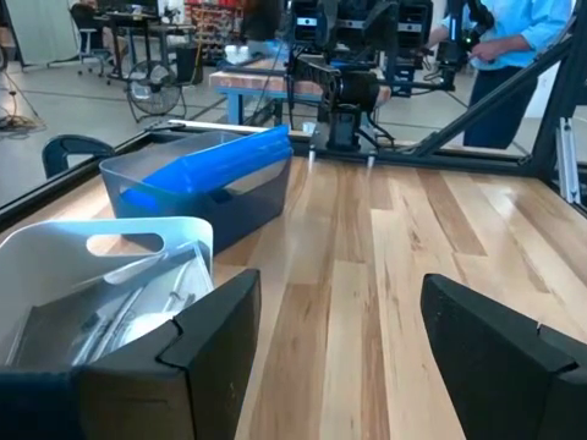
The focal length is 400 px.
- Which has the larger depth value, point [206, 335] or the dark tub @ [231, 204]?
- the dark tub @ [231, 204]
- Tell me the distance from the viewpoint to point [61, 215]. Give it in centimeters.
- 50.3 cm
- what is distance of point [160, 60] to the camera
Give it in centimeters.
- 392.0 cm
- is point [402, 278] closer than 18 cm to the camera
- no
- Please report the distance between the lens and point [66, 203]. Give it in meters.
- 0.536 m
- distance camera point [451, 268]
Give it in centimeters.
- 42.0 cm
